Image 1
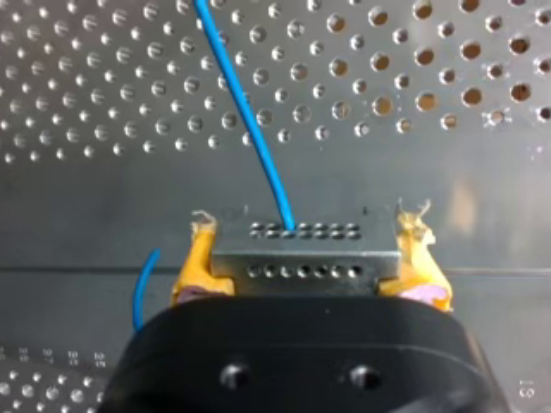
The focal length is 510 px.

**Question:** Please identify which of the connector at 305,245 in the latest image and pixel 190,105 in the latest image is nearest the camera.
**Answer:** The connector at 305,245 in the latest image.

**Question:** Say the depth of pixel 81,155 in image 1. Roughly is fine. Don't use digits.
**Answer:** Twelve inches.

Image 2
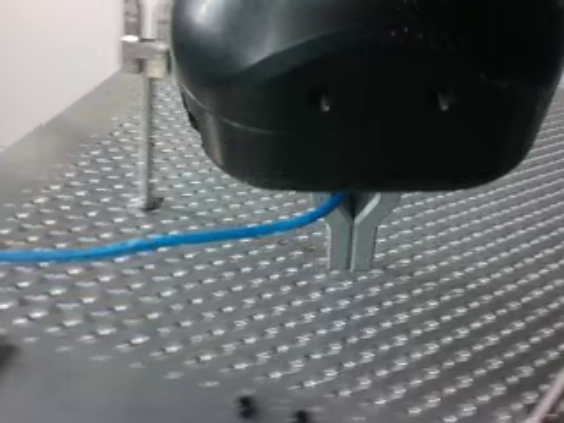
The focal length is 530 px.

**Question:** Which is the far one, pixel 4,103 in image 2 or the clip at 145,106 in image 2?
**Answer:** Pixel 4,103 in image 2.

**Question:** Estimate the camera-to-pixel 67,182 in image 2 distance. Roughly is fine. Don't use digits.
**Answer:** Seventeen inches.

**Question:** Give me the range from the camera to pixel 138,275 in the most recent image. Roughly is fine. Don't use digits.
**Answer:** Fourteen inches.

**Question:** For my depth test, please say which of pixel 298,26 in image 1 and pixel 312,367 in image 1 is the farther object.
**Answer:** Pixel 298,26 in image 1.

